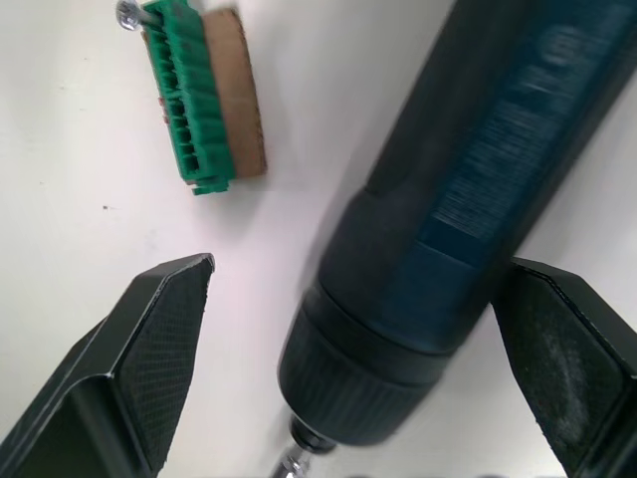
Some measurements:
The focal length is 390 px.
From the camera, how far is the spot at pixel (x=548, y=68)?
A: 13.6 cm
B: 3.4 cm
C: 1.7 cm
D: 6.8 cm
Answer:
D
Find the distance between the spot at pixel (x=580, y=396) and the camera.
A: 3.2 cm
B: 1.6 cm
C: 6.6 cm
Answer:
C
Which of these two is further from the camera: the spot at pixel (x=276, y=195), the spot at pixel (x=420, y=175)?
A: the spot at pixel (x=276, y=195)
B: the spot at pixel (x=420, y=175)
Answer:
A
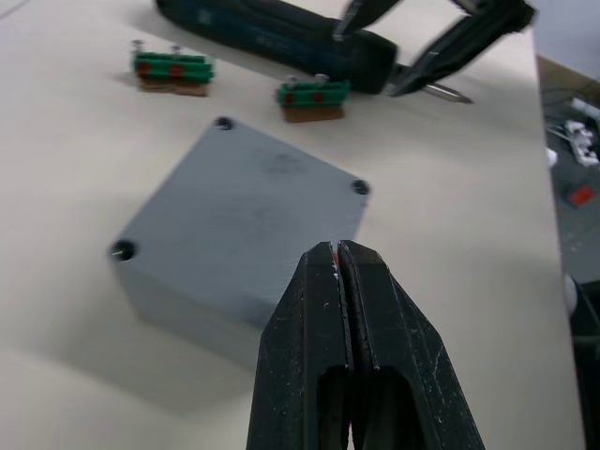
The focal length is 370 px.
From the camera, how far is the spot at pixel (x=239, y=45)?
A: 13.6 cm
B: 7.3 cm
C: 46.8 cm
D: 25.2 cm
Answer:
D
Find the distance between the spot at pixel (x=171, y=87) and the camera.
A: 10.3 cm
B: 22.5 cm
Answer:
B
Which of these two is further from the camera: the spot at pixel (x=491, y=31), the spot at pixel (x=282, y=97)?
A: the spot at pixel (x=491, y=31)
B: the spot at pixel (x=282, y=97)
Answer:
B
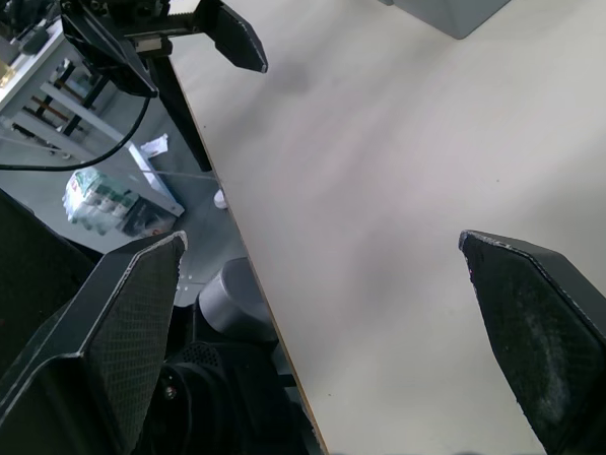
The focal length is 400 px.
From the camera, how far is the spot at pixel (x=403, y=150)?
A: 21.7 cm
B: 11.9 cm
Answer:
A
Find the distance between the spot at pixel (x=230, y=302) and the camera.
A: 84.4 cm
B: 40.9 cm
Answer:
B
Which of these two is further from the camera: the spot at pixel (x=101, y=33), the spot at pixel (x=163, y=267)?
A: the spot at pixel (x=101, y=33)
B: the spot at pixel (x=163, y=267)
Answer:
A
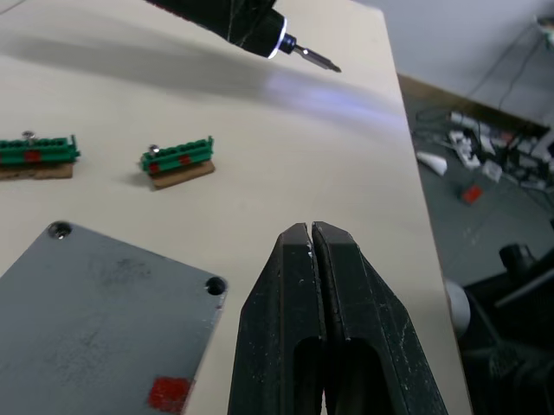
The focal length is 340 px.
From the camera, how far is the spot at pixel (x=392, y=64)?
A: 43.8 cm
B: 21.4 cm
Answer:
A
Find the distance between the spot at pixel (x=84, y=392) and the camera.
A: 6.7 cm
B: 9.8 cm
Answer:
B
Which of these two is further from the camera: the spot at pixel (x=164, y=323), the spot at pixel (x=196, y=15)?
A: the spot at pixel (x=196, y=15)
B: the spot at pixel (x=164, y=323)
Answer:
A
